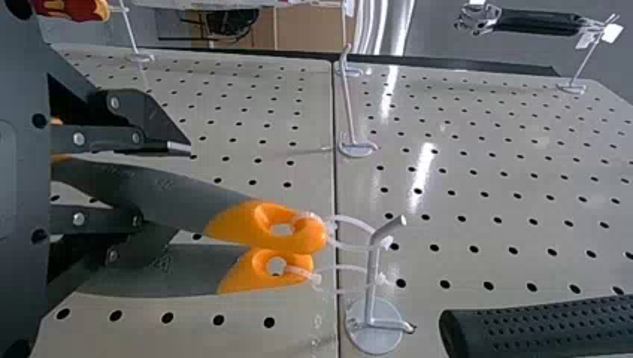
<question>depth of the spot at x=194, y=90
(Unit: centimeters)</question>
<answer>36 centimeters</answer>
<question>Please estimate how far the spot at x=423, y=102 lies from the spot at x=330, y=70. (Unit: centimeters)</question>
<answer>13 centimeters</answer>
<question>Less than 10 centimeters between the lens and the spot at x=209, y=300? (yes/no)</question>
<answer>no</answer>
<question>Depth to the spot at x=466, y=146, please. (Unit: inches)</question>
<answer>13 inches</answer>
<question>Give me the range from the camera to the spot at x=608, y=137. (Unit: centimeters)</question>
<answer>36 centimeters</answer>
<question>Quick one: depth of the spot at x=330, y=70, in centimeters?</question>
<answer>43 centimeters</answer>
